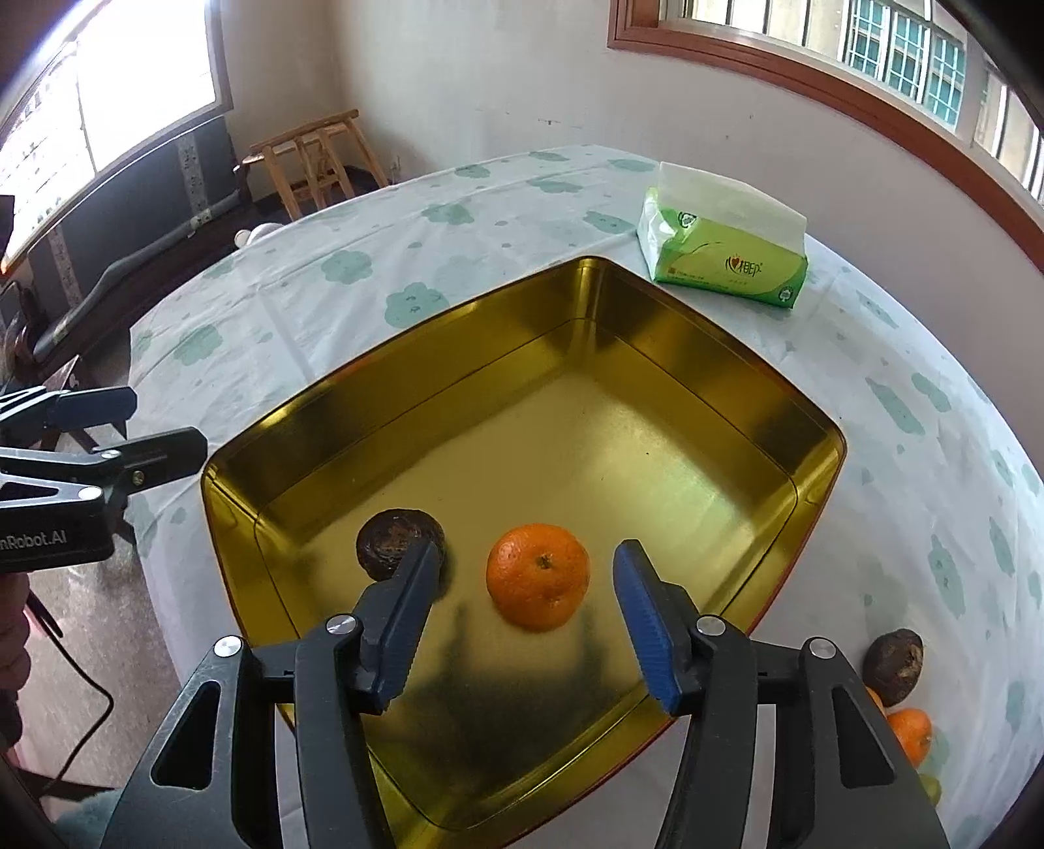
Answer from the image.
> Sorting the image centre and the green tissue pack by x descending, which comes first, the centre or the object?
The object
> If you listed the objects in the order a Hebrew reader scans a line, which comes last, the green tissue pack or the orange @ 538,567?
The orange
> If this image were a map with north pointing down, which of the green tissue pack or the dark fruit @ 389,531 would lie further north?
The dark fruit
